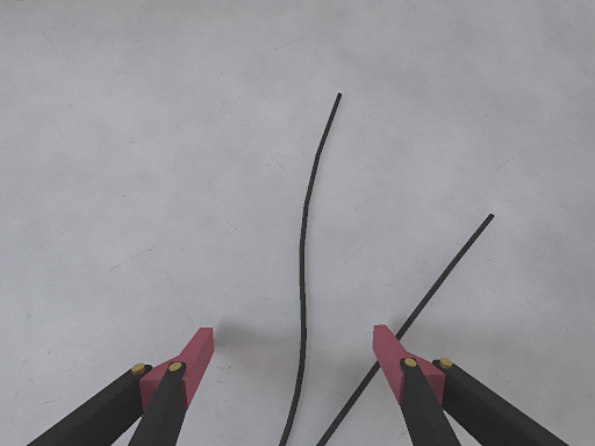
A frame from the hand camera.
the point at (585, 78) distance along gripper axis (meters) = 0.10
Cam-frame TCP up/down to face the point at (585, 78) = up
the point at (107, 96) vertical alignment error from the gripper axis, hand camera (meters; count down as positive) = -0.14
in-plane offset from the tool axis to the point at (575, 364) (meters; count right and down as positive) = [0.18, 0.03]
forward gap from fingertips along the gripper's axis to the point at (107, 96) (meters) = 0.06
